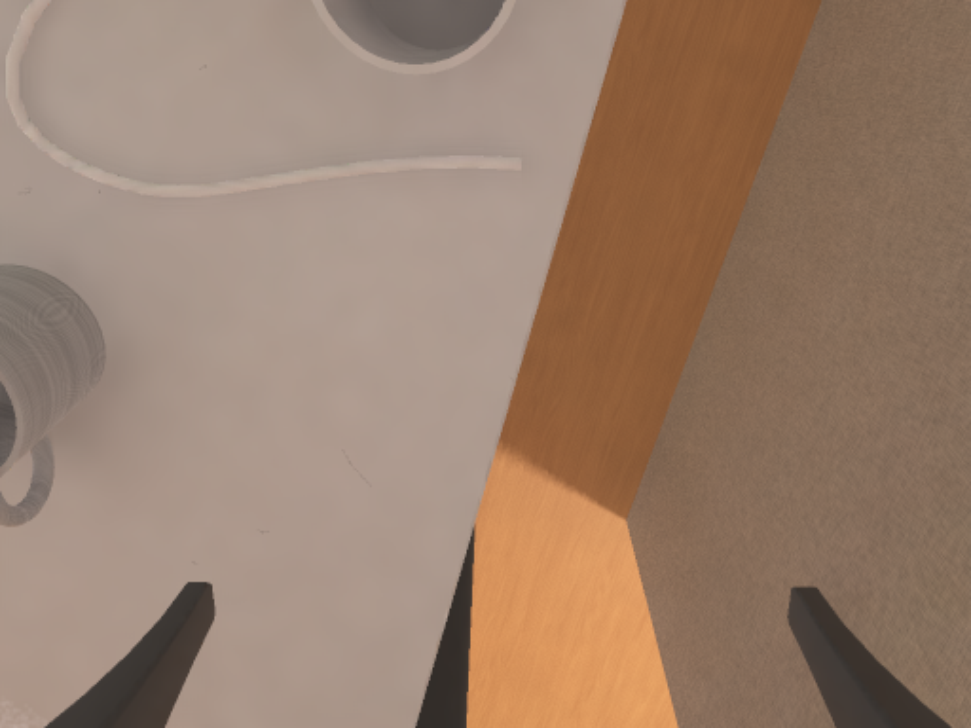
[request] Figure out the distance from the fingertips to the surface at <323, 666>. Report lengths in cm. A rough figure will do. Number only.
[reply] 39
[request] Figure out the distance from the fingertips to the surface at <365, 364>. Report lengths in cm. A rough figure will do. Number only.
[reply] 28
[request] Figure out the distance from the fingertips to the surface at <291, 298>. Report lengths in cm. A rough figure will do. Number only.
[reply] 28
